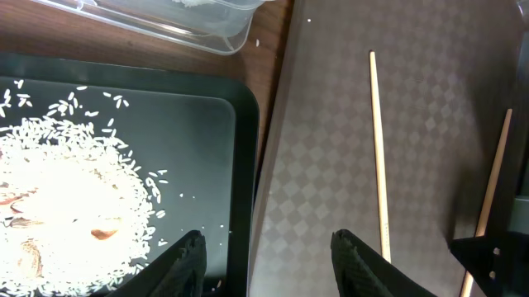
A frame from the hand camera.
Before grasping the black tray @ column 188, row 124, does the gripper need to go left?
Yes
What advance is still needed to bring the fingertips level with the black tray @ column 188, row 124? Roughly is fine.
~0.13 meters
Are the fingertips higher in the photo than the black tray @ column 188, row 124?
No
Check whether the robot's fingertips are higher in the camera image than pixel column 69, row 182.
No
